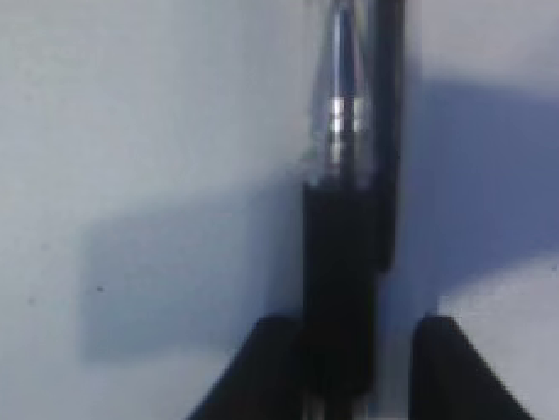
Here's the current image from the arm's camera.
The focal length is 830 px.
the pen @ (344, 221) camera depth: 113 mm
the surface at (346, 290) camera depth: 115 mm
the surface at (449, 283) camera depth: 121 mm
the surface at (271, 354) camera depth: 105 mm
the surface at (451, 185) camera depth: 117 mm
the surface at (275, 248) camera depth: 120 mm
